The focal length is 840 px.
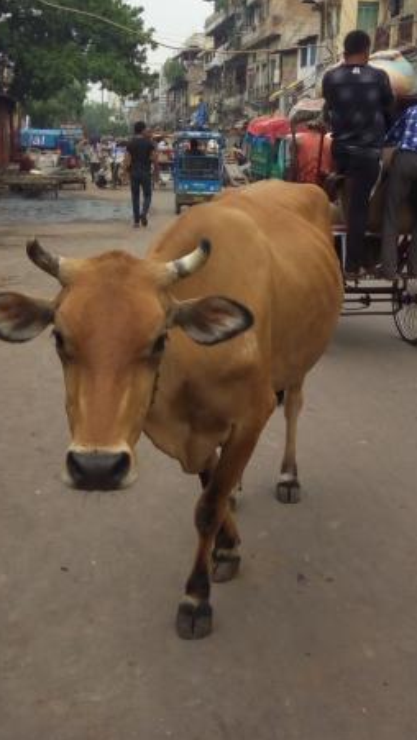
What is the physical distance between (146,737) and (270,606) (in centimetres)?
89

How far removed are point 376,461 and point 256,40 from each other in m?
56.0

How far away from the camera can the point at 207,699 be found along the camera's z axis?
109 inches

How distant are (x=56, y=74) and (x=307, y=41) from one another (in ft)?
49.6

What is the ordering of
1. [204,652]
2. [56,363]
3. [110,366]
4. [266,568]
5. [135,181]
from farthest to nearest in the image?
[135,181] > [56,363] > [266,568] > [204,652] > [110,366]

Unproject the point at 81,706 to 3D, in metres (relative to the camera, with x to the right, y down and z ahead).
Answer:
(-0.40, 1.06, 2.72)

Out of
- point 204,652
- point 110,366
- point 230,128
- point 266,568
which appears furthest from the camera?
point 230,128

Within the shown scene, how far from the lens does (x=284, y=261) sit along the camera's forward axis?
3.88 meters

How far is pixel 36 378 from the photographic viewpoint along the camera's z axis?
655 centimetres

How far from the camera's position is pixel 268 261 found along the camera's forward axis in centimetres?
356

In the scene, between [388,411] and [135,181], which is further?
[135,181]

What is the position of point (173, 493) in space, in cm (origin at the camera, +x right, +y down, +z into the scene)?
(-18, 64, 440)

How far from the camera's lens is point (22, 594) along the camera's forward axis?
3.37 metres

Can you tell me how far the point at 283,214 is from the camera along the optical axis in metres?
4.37

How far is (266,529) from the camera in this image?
4.01 m

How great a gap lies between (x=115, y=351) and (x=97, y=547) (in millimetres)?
1640

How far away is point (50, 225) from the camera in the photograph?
18423 millimetres

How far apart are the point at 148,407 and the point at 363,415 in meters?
3.31

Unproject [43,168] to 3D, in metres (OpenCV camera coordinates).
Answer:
(-8.57, -10.49, 43.08)

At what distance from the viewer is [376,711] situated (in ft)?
8.90

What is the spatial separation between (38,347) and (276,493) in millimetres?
3848

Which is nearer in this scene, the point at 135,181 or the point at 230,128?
the point at 135,181

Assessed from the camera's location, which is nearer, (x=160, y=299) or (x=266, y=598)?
(x=160, y=299)
